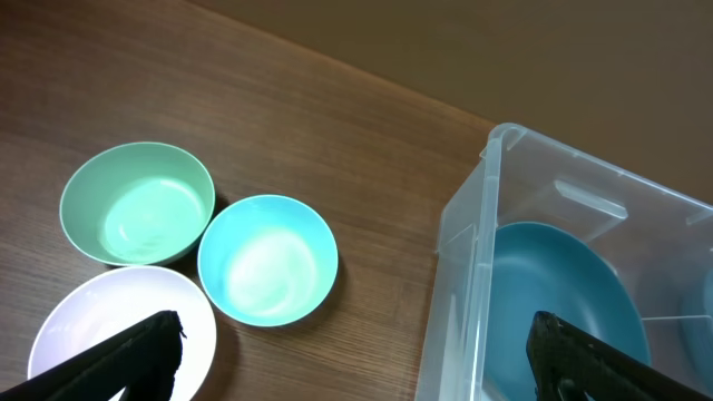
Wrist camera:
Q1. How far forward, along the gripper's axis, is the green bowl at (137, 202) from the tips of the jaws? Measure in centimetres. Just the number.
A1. 24.8

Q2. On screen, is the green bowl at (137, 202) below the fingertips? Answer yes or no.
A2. no

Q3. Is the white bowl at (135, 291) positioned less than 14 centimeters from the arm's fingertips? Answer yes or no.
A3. no

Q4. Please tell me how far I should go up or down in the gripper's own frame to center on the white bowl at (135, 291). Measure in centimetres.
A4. down by 12.7

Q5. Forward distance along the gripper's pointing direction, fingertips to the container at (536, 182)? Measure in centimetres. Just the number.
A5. 27.9

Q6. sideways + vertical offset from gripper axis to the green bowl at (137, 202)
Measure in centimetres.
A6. left by 21.8, then down by 8.4

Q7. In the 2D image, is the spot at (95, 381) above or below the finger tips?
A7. below

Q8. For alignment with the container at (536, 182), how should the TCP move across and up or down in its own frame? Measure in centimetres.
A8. right by 18.8, then down by 7.6

